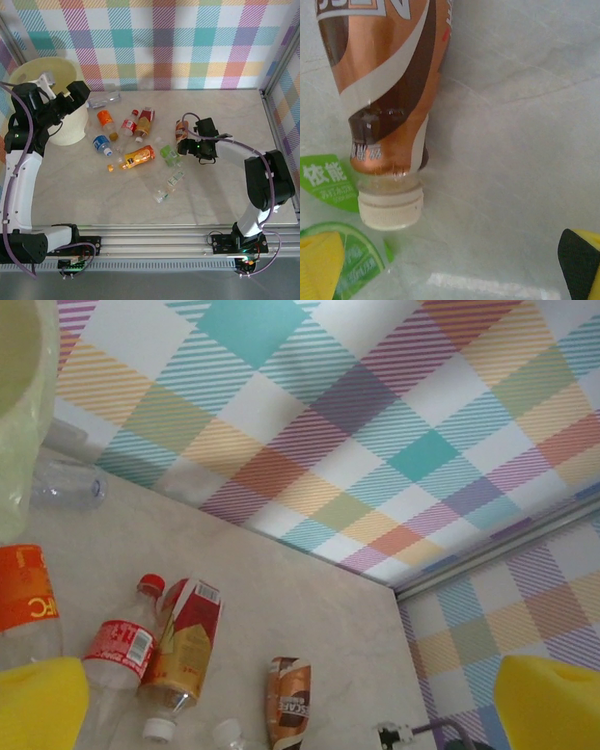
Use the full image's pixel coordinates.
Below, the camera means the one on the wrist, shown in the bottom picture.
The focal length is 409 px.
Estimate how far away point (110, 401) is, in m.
0.497
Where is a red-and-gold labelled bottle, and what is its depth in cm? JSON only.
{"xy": [184, 642], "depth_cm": 45.6}
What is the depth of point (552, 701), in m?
0.075
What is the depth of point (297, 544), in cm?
81.3
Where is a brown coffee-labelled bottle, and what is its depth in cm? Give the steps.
Position in the image: (288, 694)
Edge pixels: (265, 713), (308, 715)
Size in the image = √((308 − 265)² + (715 − 713)²) = 43 px
Real size ≈ 5.8 cm
Distance = focal length × real size / size in the image = 409 × 5.8 / 43 = 55.2 cm
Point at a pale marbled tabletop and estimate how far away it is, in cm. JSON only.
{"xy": [313, 595], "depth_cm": 77.2}
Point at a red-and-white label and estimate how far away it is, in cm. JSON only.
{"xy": [122, 652], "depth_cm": 40.3}
